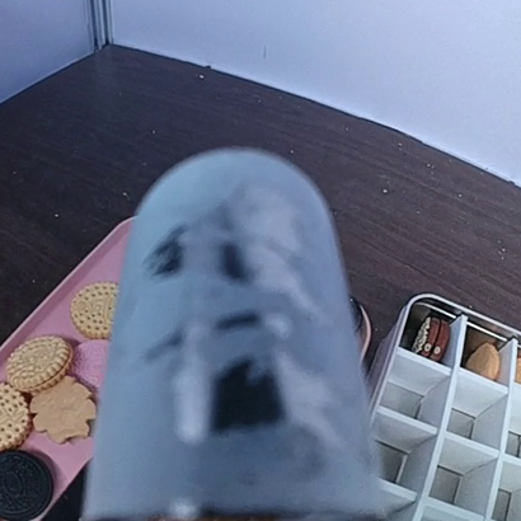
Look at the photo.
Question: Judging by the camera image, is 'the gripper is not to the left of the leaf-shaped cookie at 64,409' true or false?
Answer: true

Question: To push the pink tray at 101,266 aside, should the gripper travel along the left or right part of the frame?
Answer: left

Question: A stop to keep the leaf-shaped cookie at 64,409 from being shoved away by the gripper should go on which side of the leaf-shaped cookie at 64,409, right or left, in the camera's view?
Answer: left

